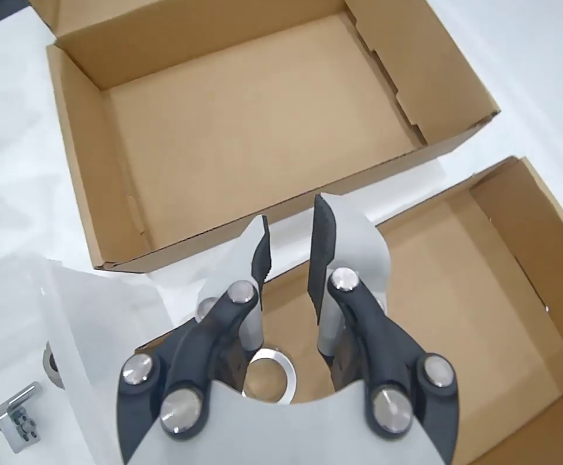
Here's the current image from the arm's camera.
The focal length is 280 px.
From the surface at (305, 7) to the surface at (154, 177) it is 0.233 m.
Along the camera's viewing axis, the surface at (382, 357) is 0.069 m out.
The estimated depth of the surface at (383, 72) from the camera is 0.272 m.
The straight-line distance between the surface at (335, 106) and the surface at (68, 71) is 0.245 m.
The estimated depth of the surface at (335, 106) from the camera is 0.270 m.
